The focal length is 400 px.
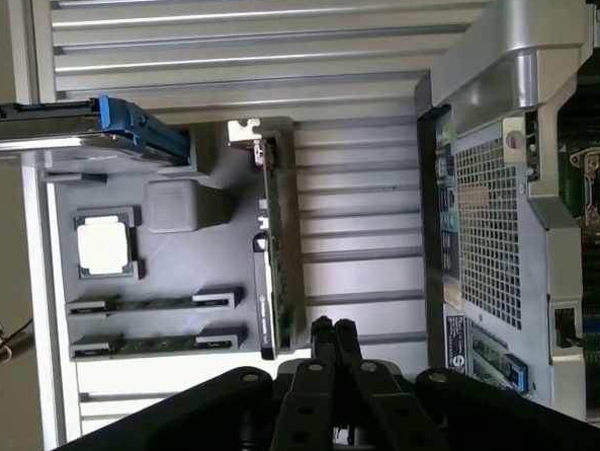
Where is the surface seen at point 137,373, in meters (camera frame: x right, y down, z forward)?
(-0.150, 0.136, 0.366)

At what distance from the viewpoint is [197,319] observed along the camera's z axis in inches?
14.01

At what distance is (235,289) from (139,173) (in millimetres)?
133

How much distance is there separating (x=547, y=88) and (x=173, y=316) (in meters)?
0.32

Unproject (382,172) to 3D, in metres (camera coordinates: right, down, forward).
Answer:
(0.075, -0.047, 0.358)

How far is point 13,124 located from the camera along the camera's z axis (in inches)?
8.10

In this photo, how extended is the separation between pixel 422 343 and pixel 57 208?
1.155 ft

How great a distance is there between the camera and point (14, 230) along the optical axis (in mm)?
1240

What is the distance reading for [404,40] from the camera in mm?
351

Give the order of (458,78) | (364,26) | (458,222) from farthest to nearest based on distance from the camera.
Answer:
(364,26)
(458,222)
(458,78)

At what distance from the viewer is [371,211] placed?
36.0 cm

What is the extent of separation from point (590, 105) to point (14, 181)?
1.46 meters

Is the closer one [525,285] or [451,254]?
[525,285]

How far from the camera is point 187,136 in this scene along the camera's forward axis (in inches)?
12.45

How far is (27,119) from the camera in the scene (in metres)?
0.21

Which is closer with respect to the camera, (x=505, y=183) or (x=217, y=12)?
(x=505, y=183)

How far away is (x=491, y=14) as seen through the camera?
206 mm
